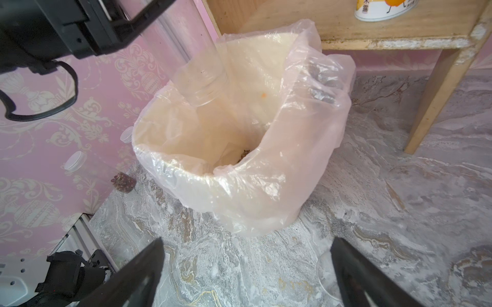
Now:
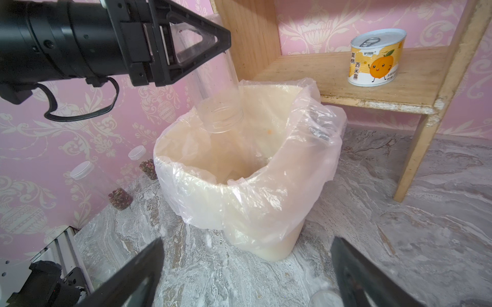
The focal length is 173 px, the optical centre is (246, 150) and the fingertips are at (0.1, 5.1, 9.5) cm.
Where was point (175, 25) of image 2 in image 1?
out of view
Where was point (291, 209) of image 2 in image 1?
[291, 195]
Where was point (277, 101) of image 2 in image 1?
[269, 57]
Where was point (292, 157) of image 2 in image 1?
[289, 132]
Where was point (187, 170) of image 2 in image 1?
[168, 160]
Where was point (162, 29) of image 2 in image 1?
out of view
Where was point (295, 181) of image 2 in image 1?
[295, 161]
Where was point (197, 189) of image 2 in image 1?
[182, 181]
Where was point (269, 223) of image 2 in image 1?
[267, 214]
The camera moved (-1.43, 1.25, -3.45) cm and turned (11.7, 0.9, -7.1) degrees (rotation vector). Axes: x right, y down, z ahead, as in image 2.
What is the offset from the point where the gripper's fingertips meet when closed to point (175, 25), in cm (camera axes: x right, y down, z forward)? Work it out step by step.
Same point in image 1: out of view, so can't triangulate
Depth ≈ 15.8 cm
Right of the camera ≈ -6.5 cm
Down from the camera ≈ -10.7 cm
From the fingertips = (right, down, depth) − fingertips = (-6.5, -10.7, 15.8) − (0.1, 5.1, 9.5) = (-6.6, -15.8, 6.3) cm
Between the fingers? no
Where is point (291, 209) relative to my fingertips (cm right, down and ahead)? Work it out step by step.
Same point in image 1: (291, 195)
Lens distortion: small
Corrected for the turn = (291, 195) rotated by (-11.7, -0.9, 7.1) degrees = (283, 241)
Shift in y = 241 − 209 = 32 px
Pixels from centre = 241 − 150 = 91 px
Depth = (focal length × move down − pixels from centre × move ahead) ÷ shift = (173 × 1.25 − 91 × (-3.45)) ÷ 32 = (216.25 − (-313.95)) ÷ 32 = 530.2 ÷ 32 = 16.6 cm
Right of the camera ≈ 4.4 cm
Down from the camera ≈ 5.3 cm
From the fingertips = (right, down, depth) − fingertips = (4.4, 5.3, 16.6) − (0.1, 5.1, 9.5) = (4.3, 0.2, 7.1) cm
Between the fingers? no
